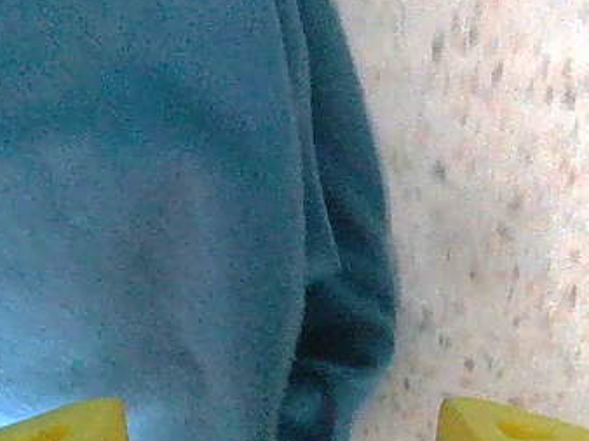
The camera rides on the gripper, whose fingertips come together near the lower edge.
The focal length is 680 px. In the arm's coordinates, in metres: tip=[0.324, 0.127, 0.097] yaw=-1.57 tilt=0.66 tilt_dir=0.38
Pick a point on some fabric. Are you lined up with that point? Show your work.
Fabric: pixel (46, 156)
Where the gripper would land if lowered vertically: (363, 367)
Gap right in the picture ≈ -0.056 m
Gap up in the picture ≈ 0.046 m
Picture right, in the arm's axes = (cos(yaw), sin(yaw)) = (cos(-1.57), sin(-1.57)) = (0.001, -1.000)
Picture up, in the arm's axes = (-sin(yaw), cos(yaw)) = (1.000, 0.001)
Move = gap right × picture right + gap up × picture up = -0.056 × (0.001, -1.000) + 0.046 × (1.000, 0.001) = (0.046, 0.056) m
New position = tip + move = (0.324, 0.127) + (0.046, 0.056) = (0.370, 0.183) m
Distance to move = √(0.046² + 0.056²) = 0.072 m
Lined up (within 0.02 m)? 0.072 ≥ 0.02, so no
